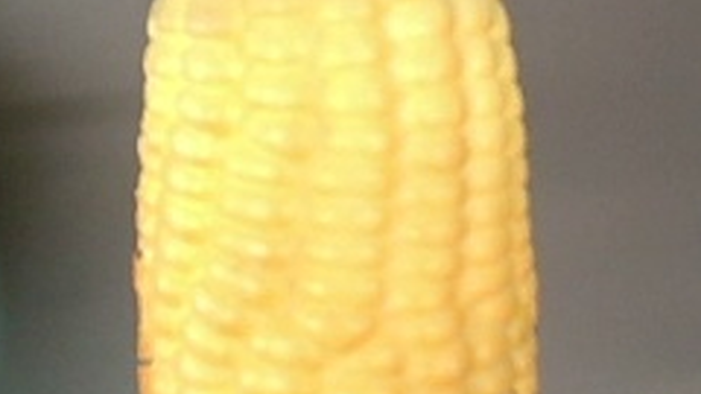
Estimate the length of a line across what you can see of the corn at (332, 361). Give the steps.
Actual span ≈ 4.2 cm
Edges: (141, 361), (533, 361)
Span in pixels = 533 − 141 = 392 px
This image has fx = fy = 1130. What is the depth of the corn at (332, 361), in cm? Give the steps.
Distance = focal length × actual span / span in pixels = 1130 × 4.2 / 392 = 12.1 cm
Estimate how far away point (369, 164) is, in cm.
11.1
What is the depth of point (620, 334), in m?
0.371
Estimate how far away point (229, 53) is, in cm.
11.1
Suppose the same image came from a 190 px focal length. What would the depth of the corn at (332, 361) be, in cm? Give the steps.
Distance = focal length × actual span / span in pixels = 190 × 4.2 / 392 = 2.0 cm
